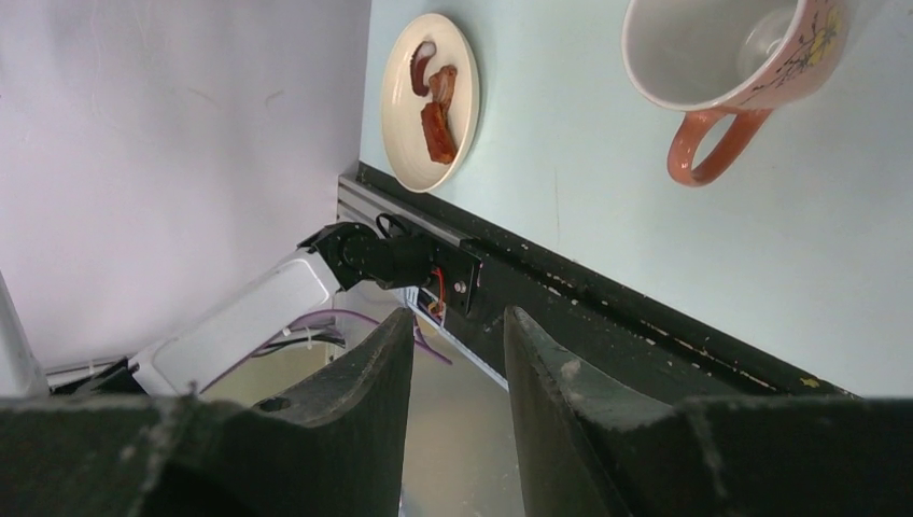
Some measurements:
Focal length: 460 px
If a printed copy of the photo were rotated by 180 degrees once, where would the mug at (724,56) be, left or right? -> left
Camera's-eye view: which sideways move, left or right, would risk hitting the mug at (724,56)? -> right
